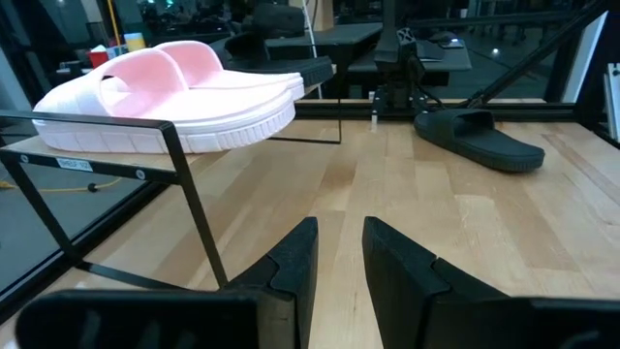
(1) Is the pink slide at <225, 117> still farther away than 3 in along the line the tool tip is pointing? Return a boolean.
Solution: True
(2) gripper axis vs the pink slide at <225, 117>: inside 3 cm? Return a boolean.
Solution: False
